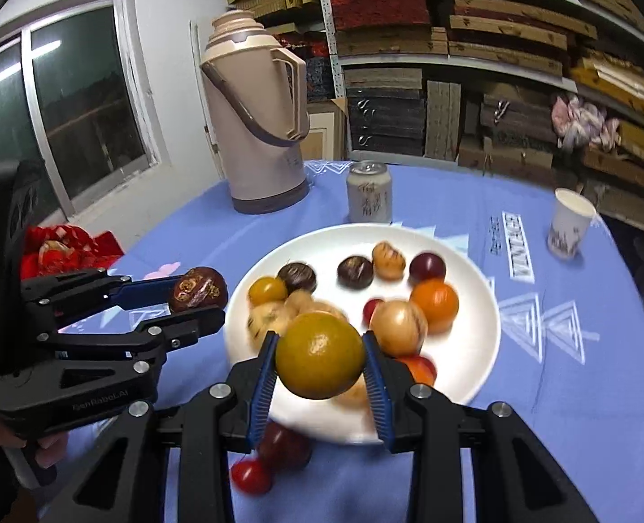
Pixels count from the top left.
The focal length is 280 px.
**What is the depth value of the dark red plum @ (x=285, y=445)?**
about 15.3 cm

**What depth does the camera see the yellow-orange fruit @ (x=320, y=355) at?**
about 9.9 cm

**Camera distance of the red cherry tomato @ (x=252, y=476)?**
about 14.2 cm

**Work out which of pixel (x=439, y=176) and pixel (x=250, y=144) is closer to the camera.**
pixel (x=250, y=144)

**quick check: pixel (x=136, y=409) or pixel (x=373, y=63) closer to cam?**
pixel (x=136, y=409)

